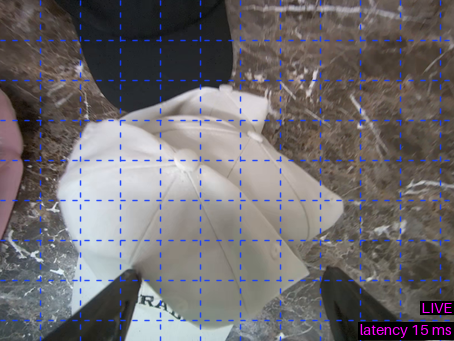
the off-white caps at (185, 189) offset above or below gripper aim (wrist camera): 3.2cm up
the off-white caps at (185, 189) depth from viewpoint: 10.4cm
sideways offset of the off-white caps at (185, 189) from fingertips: 2.7cm left
